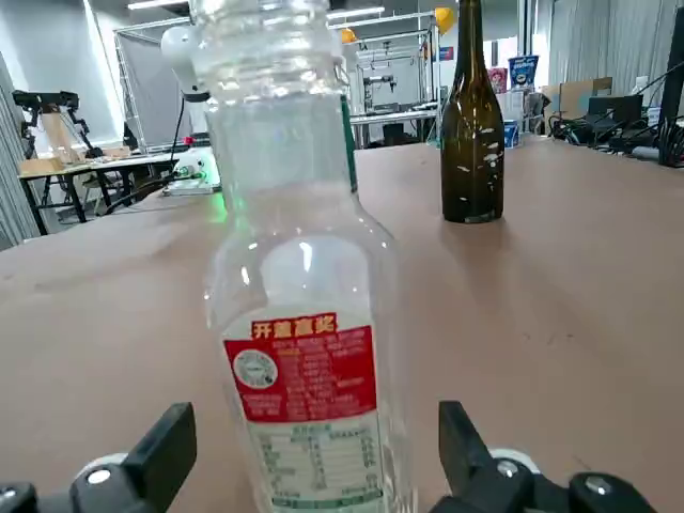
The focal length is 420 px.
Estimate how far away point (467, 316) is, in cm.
33.9
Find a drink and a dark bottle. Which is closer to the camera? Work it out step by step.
Drink: at (300, 293), depth ≈ 10.8 cm
Dark bottle: at (473, 122), depth ≈ 54.0 cm
Comparison: 10.8 < 54.0
Closer to the camera: drink
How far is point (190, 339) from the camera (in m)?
0.35
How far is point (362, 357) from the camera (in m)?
0.11
